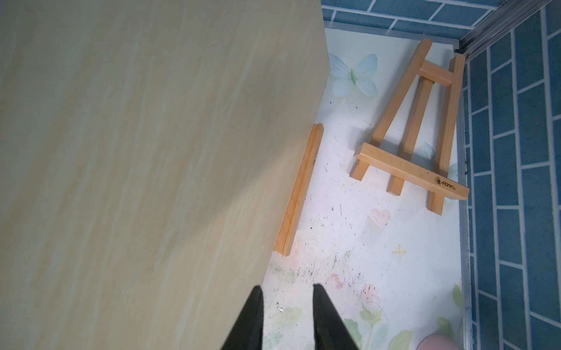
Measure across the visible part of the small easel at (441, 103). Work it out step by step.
True size ≈ 25.5 cm
Edges: (408, 181), (462, 55)
Size in pixels = √((462 - 408)² + (181 - 55)²) = 137 px
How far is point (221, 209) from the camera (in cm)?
15.4
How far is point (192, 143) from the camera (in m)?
0.115
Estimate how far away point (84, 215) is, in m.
0.076
